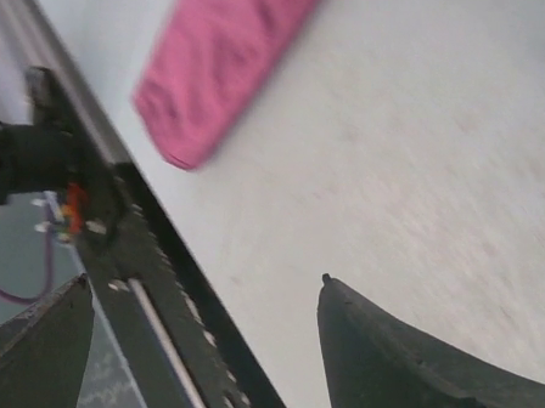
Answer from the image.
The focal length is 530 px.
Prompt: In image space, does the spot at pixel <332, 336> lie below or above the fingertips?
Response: below

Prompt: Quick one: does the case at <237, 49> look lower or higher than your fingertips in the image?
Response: higher

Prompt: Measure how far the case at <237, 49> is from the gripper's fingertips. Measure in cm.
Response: 17.3

